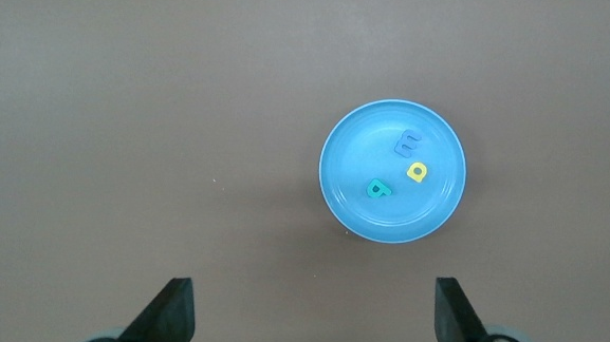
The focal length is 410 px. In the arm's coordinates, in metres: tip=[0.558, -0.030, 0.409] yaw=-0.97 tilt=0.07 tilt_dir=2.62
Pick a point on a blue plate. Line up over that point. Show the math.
Blue plate: at (355, 154)
Spot straight below the gripper: (353, 141)
Error right in the image ~ 0.003 m
Error up in the image ~ -0.019 m
Image right, in the arm's axes = (cos(yaw), sin(yaw)) = (cos(-0.97), sin(-0.97)) = (0.565, -0.825)
Image up, in the arm's axes = (-sin(yaw), cos(yaw)) = (0.825, 0.565)
Move = error right * image right + error up * image up = 0.003 * (0.565, -0.825) + (-0.019) * (0.825, 0.565) = (-0.014, -0.013) m
Target = tip + move = (0.558, -0.030) + (-0.014, -0.013) = (0.544, -0.043) m
Length of the move = sqrt((-0.014)**2 + (-0.013)**2) = 0.019 m
Lined up already (within 0.02 m)? 0.019 < 0.02, so yes
